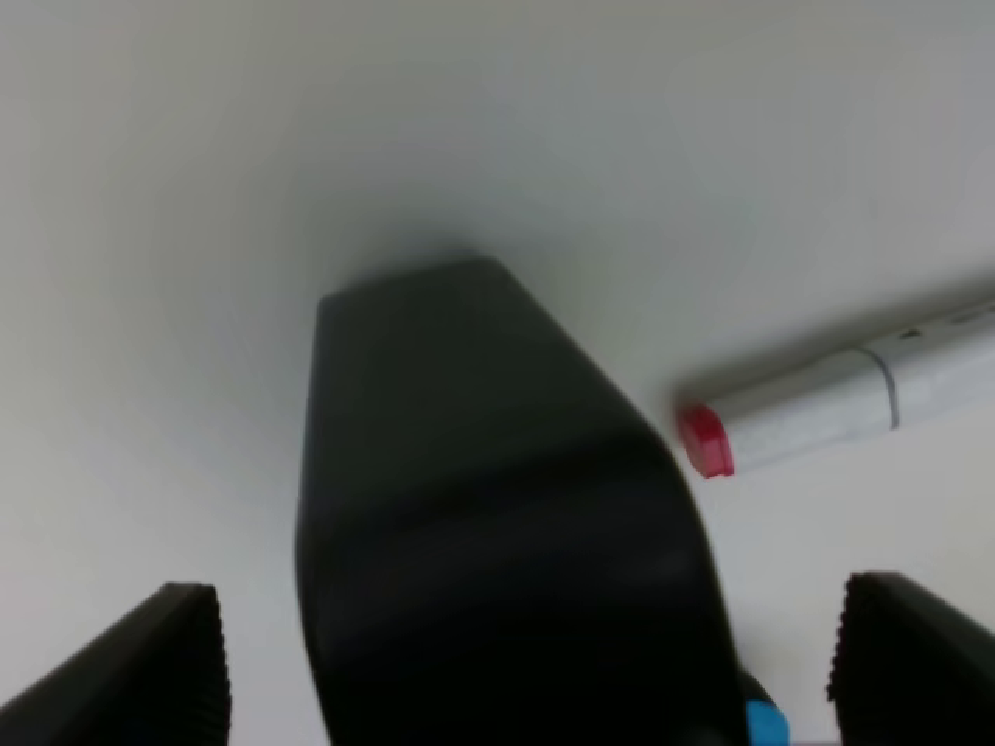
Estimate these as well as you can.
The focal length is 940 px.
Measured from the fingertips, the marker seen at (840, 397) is 3.2 in away.
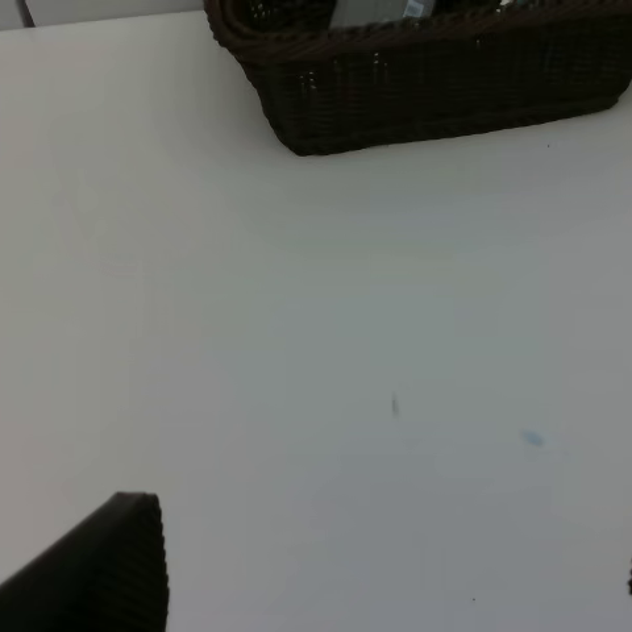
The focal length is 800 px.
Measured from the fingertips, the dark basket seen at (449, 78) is 17.1 in away.
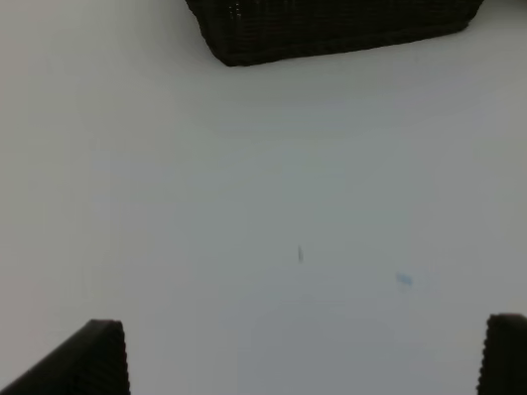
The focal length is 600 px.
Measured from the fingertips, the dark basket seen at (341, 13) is 17.3 in away.
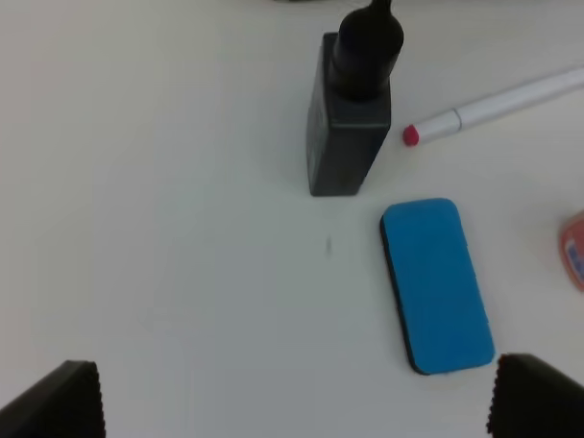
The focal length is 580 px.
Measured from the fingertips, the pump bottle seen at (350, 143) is 8.7 in away.
